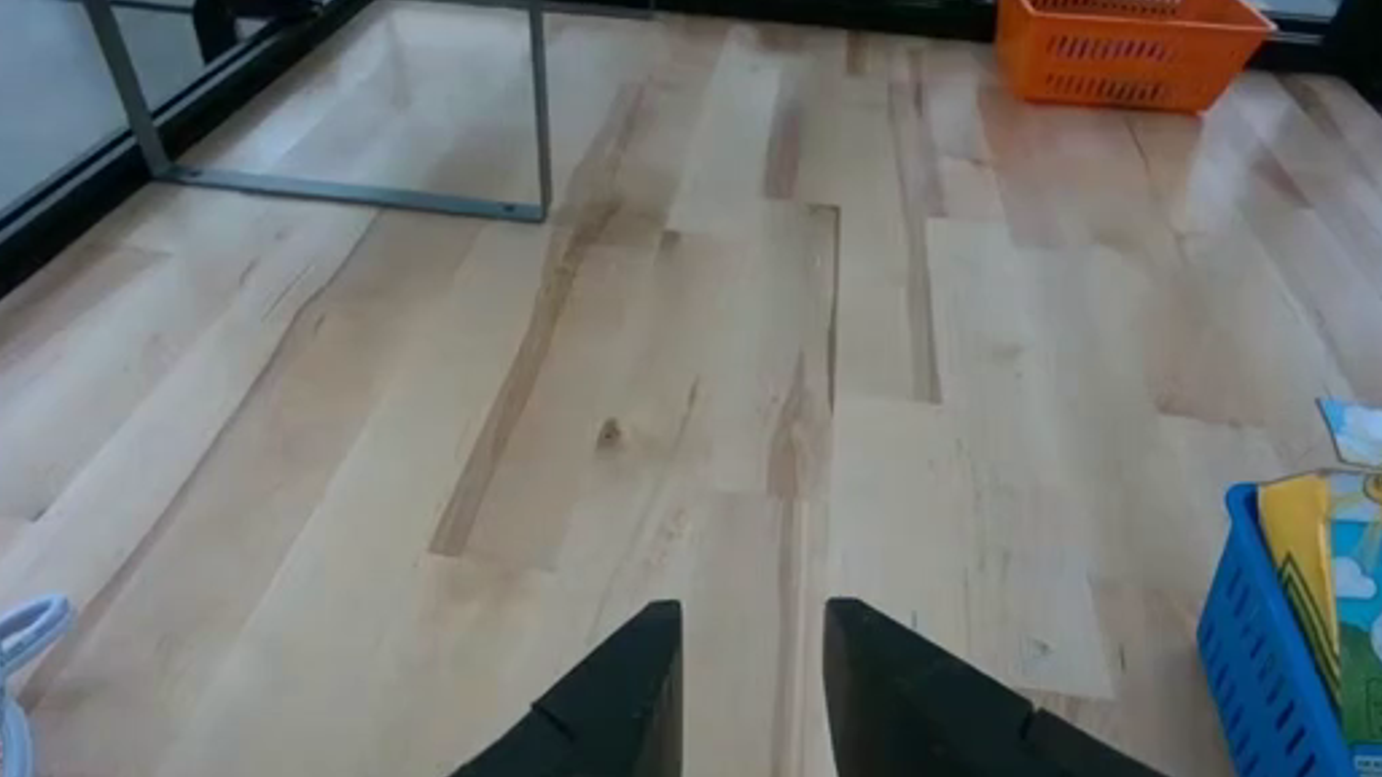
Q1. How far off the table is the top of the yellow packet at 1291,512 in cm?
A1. 7.7 cm

